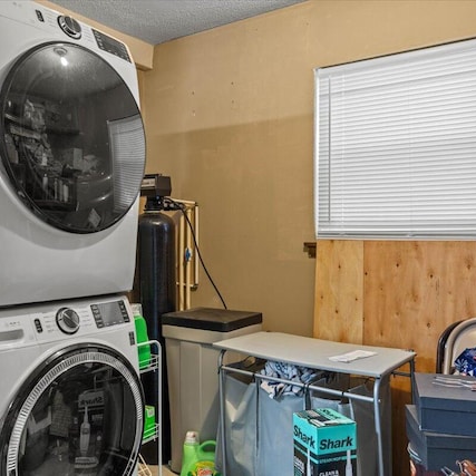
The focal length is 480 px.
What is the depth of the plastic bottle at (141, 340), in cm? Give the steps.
Opposite edges: (140, 314), (146, 368)
True size ≈ 25.6 cm
Apparent size = √((146 − 140)² + (368 − 314)²) = 54 px
Distance = focal length × true size / apparent size = 480 × 25.6 / 54 = 227.6 cm
